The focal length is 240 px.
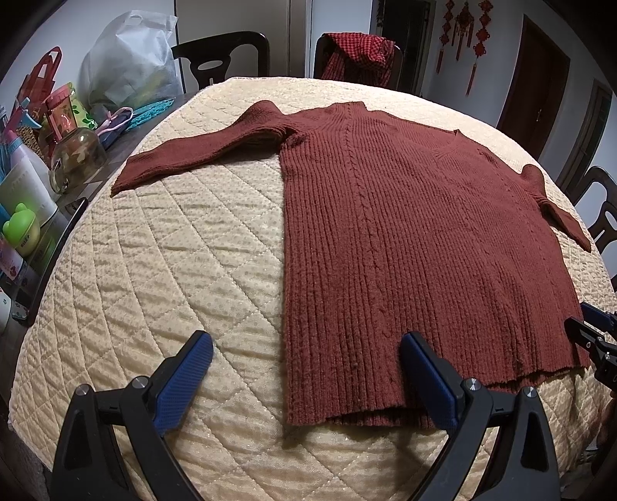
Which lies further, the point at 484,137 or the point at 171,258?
the point at 484,137

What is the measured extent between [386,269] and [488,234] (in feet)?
0.39

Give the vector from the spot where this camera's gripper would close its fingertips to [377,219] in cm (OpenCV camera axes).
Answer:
(5.1, -6.7, 2.8)

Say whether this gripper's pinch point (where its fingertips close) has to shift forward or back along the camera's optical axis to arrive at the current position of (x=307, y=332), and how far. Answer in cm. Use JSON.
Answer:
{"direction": "back", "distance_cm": 2.0}

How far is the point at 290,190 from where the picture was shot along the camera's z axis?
0.18 metres

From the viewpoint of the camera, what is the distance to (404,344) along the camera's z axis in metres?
0.10

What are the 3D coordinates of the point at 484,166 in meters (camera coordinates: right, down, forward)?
(0.251, -0.138, 0.240)

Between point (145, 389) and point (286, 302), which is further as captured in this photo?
point (286, 302)

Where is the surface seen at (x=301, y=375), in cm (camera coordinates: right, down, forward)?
(-0.1, 4.9, 9.7)

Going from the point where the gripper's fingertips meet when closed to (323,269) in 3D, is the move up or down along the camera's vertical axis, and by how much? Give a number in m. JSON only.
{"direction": "up", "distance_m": 0.033}

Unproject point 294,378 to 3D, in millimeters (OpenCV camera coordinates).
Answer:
(-4, 50, 96)

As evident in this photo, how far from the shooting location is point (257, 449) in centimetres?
8.1

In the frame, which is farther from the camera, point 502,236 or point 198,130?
point 198,130

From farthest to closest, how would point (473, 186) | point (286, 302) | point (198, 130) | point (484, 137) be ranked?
point (484, 137) > point (198, 130) > point (473, 186) > point (286, 302)

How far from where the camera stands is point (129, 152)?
0.876 ft

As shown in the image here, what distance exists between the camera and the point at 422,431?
3.37 inches

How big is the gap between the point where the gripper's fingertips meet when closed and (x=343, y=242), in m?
0.06

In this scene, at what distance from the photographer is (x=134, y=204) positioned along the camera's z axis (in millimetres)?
175

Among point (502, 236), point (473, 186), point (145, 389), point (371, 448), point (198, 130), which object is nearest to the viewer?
point (145, 389)

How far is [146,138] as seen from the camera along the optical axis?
254 millimetres

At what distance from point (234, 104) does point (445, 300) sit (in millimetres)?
430

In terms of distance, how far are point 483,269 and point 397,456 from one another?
133 mm

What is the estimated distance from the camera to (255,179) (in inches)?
7.60

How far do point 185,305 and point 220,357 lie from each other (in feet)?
0.12

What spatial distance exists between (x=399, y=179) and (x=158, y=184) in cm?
23.0

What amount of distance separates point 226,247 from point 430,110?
538mm

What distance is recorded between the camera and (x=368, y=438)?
0.09 meters
